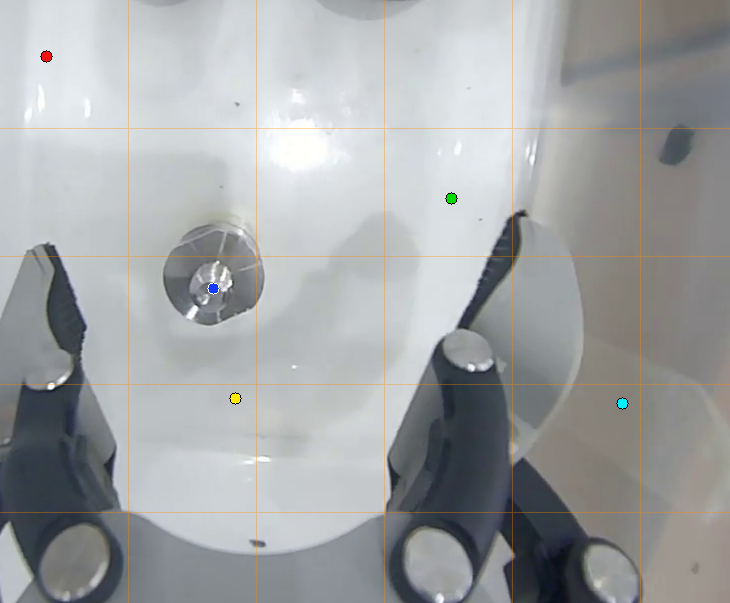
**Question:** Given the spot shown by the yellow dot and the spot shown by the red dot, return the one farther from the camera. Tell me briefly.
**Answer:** The spot shown by the yellow dot, by depth.

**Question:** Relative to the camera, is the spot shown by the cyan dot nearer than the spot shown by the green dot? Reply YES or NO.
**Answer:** YES.

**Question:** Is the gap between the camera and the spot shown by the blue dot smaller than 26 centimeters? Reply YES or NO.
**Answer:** YES.

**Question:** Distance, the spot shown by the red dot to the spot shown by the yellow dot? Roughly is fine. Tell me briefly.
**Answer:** Straight line: 13 centimeters.

